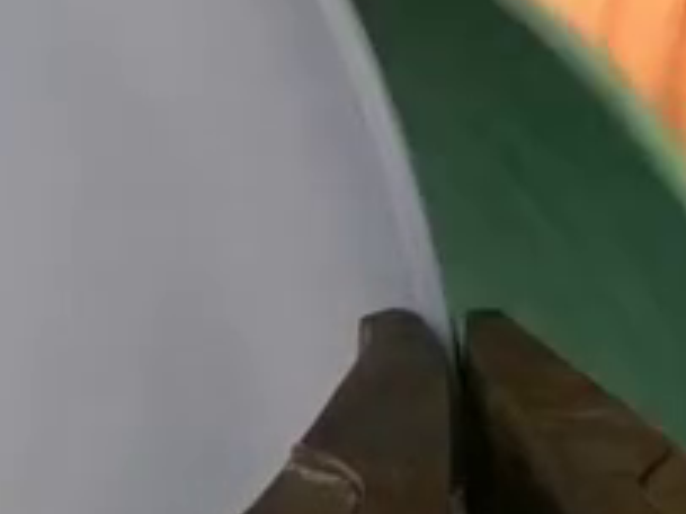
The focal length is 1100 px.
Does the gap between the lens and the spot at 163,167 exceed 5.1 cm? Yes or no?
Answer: yes
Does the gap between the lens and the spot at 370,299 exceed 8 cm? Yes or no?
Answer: yes
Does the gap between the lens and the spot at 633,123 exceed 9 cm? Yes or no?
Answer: yes
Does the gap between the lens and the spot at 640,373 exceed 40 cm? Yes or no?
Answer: no
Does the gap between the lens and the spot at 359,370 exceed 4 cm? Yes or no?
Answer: yes
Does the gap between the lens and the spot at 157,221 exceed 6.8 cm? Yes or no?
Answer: yes
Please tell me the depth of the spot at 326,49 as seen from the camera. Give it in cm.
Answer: 11.4
